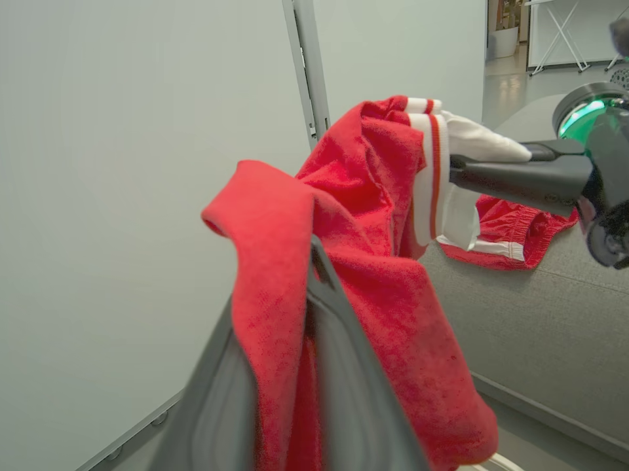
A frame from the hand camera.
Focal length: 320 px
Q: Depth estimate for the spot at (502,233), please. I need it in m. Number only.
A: 0.419
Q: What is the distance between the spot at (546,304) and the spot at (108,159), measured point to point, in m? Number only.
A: 0.607
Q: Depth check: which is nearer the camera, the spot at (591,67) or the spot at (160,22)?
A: spot at (160,22)
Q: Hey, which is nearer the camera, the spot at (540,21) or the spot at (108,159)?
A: spot at (108,159)
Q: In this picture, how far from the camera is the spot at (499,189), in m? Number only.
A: 0.168
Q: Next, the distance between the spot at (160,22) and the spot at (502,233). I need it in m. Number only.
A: 0.548
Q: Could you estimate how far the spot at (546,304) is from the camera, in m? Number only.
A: 0.414
